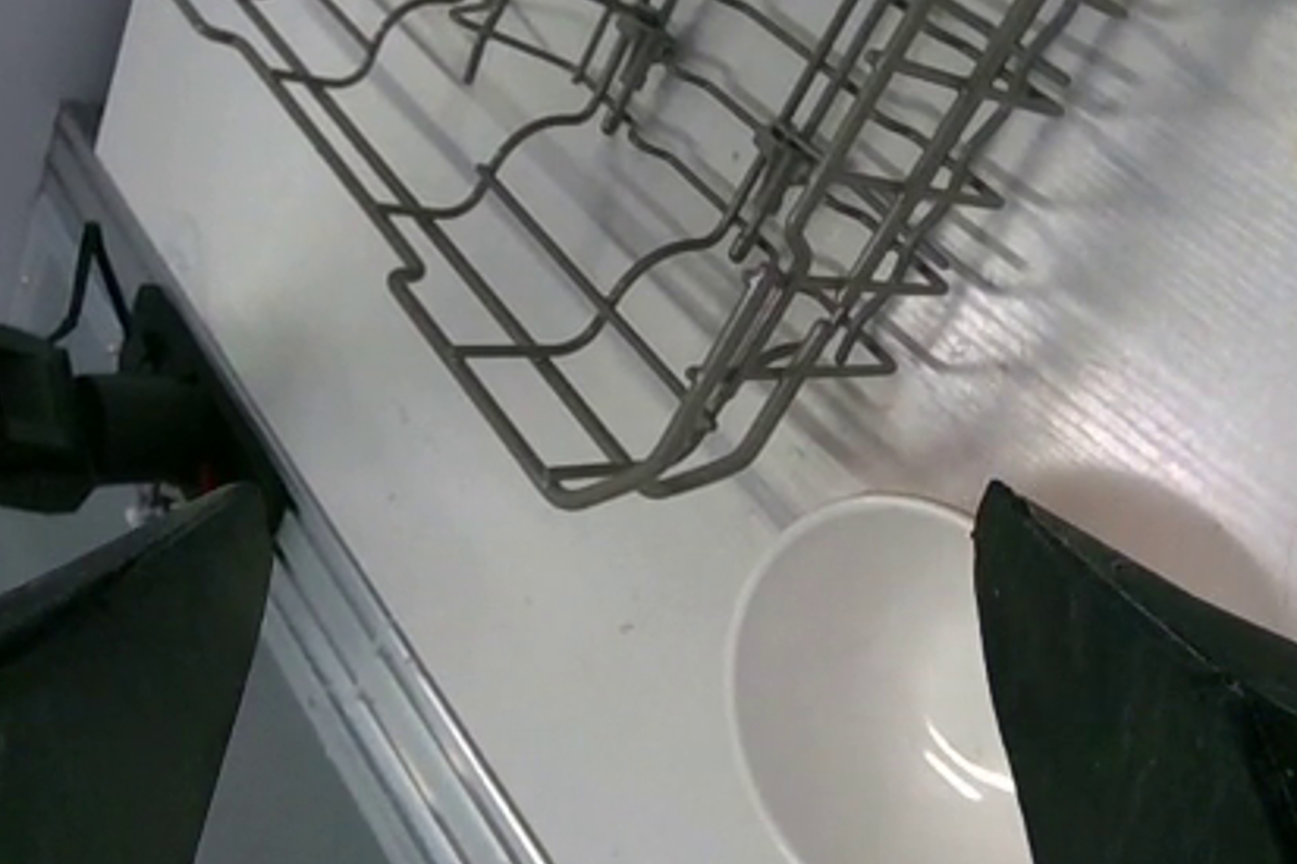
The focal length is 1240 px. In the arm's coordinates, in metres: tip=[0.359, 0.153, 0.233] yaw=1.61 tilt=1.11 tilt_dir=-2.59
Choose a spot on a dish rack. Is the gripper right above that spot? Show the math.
Dish rack: pixel (667, 111)
Spot straight below the gripper: (1267, 449)
Error right in the picture ~ -0.205 m
Error up in the picture ~ 0.114 m
Picture right, in the arm's axes = (cos(yaw), sin(yaw)) = (cos(1.61), sin(1.61)) = (-0.039, 0.999)
Picture up, in the arm's axes = (-sin(yaw), cos(yaw)) = (-0.999, -0.039)
Move = error right * picture right + error up * picture up = -0.205 * (-0.039, 0.999) + 0.114 * (-0.999, -0.039) = (-0.106, -0.209) m
Goal = tip + move = (0.359, 0.153) + (-0.106, -0.209) = (0.253, -0.056) m
Length of the move = sqrt((-0.106)**2 + (-0.209)**2) = 0.234 m
Lined up (within 0.02 m)? 0.234 >= 0.02, so no
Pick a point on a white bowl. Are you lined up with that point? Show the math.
White bowl: pixel (868, 739)
Spot straight below the gripper: (1267, 449)
Error right in the picture ~ -0.108 m
Error up in the picture ~ -0.090 m
Picture right, in the arm's axes = (cos(yaw), sin(yaw)) = (cos(1.61), sin(1.61)) = (-0.039, 0.999)
Picture up, in the arm's axes = (-sin(yaw), cos(yaw)) = (-0.999, -0.039)
Move = error right * picture right + error up * picture up = -0.108 * (-0.039, 0.999) + (-0.090) * (-0.999, -0.039) = (0.094, -0.104) m
Goal = tip + move = (0.359, 0.153) + (0.094, -0.104) = (0.453, 0.049) m
Length of the move = sqrt(0.094**2 + (-0.104)**2) = 0.140 m
Lined up (within 0.02 m)? 0.140 >= 0.02, so no
